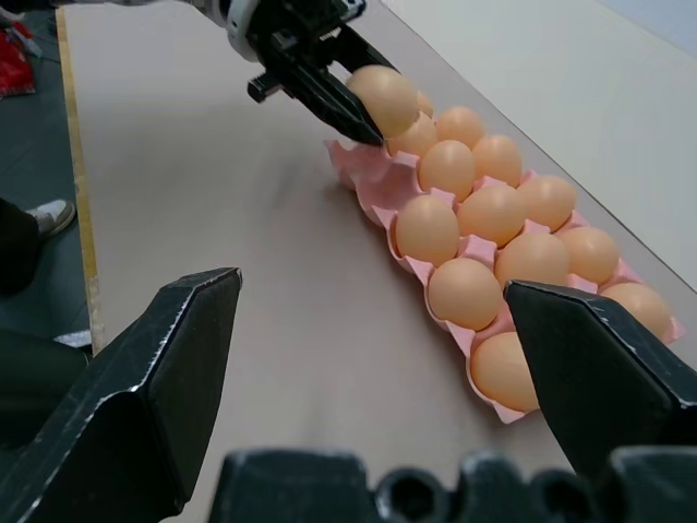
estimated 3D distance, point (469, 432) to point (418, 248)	103 mm
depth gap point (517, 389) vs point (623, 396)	138 mm
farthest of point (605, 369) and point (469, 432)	point (469, 432)
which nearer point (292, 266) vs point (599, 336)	point (599, 336)
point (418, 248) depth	252 mm
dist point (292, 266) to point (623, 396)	223 mm
